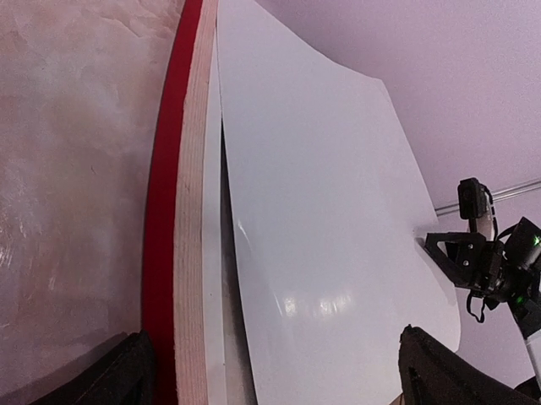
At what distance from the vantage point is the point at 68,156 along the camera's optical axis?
0.093 meters

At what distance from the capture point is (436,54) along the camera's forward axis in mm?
427

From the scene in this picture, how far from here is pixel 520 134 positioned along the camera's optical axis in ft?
1.887

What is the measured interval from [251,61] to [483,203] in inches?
13.46

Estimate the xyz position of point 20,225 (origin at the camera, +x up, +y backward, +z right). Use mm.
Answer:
(-7, -72, -80)

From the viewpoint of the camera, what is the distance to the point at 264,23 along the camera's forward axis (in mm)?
249

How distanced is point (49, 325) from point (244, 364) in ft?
0.341

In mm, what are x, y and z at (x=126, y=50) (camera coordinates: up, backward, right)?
(78, -127, -74)

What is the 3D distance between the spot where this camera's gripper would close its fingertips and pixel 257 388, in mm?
69

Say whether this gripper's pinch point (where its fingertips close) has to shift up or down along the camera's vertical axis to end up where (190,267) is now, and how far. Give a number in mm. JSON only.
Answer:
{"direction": "up", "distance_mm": 25}

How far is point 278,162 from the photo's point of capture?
8.04 inches

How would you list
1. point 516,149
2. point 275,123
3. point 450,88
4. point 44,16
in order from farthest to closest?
1. point 516,149
2. point 450,88
3. point 275,123
4. point 44,16

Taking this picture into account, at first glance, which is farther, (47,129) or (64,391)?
(47,129)

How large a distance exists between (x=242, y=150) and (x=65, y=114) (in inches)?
4.23

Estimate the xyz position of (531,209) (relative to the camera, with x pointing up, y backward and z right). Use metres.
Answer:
(-0.022, -0.743, 0.883)

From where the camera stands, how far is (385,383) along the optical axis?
217 mm

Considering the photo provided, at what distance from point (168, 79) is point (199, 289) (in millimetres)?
111

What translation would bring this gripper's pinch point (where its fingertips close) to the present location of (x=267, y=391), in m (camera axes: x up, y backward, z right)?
(-0.056, -0.052, -0.003)

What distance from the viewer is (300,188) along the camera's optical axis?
21.4 centimetres

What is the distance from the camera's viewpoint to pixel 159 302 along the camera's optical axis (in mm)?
104

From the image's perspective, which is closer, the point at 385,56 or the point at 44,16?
the point at 44,16

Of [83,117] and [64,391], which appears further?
[83,117]

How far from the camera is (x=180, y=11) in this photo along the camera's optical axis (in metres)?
0.173

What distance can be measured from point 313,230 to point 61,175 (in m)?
0.164

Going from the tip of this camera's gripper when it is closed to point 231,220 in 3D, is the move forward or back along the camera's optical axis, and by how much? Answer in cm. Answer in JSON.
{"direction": "forward", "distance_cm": 6.8}

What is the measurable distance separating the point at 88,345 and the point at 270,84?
21.2cm

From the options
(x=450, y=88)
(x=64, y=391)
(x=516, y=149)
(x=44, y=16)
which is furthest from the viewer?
(x=516, y=149)
